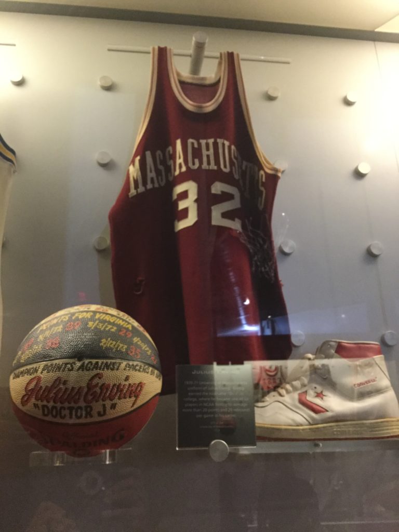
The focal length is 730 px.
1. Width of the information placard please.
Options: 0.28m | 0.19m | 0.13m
0.13m
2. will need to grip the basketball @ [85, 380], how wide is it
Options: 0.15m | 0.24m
0.24m
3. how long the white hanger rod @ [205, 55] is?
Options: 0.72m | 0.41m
0.41m
